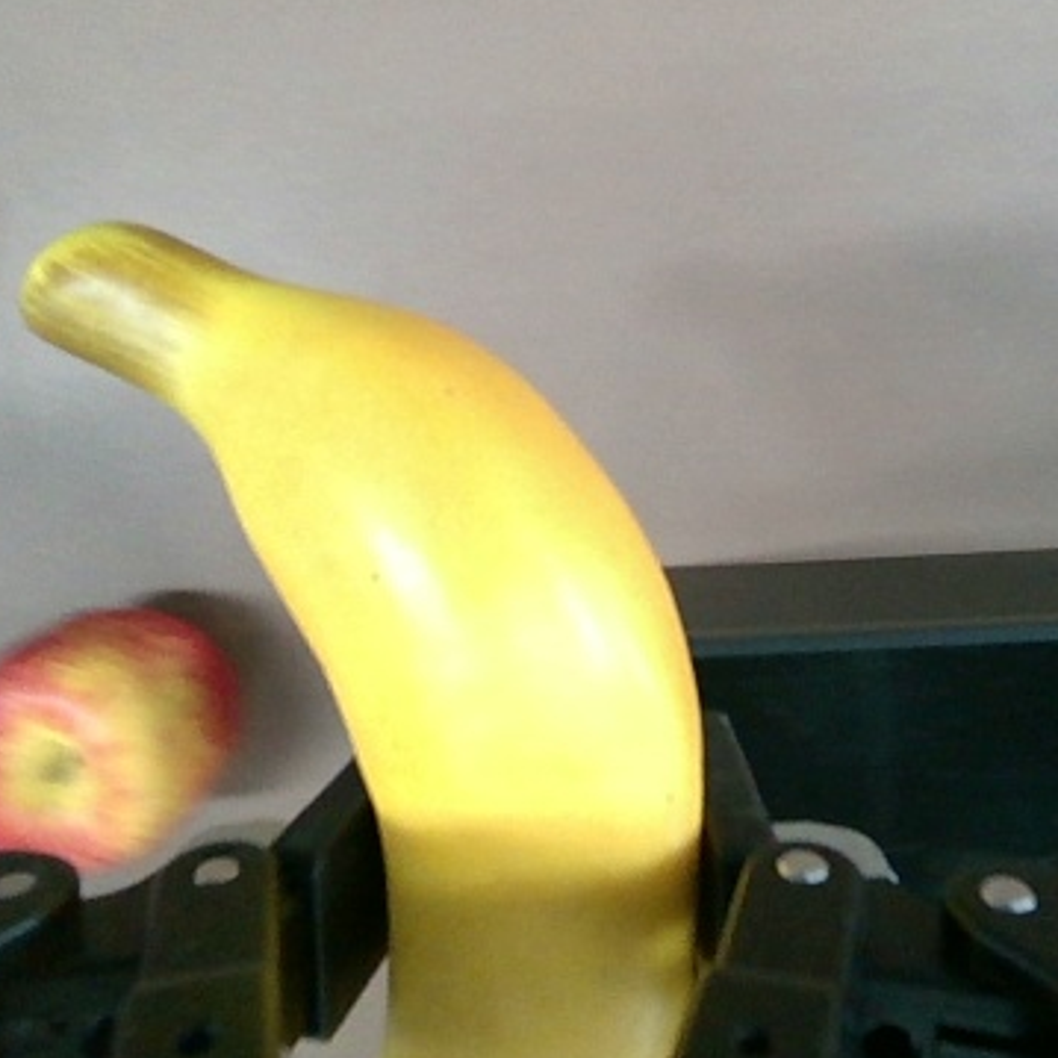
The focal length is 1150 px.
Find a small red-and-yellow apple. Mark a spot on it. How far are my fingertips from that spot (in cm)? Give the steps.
Where the fingertips would meet: at (553, 810), depth ≈ 16.4 cm
Small red-and-yellow apple: at (95, 732), depth ≈ 31.0 cm
Forward = object depth - fingertip depth = 31.0 - 16.4 = 14.6 cm
Right of the fingertips ≈ -13.4 cm
Down from the fingertips ≈ 3.4 cm
Straight-line distance = √(forward² + right² + down²) = √(14.6² + (-13.4)² + 3.4²) = 20.1 cm
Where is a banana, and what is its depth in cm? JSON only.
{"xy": [470, 579], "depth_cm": 11.9}
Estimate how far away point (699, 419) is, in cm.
35.7
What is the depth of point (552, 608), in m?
0.120
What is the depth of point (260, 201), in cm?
35.8
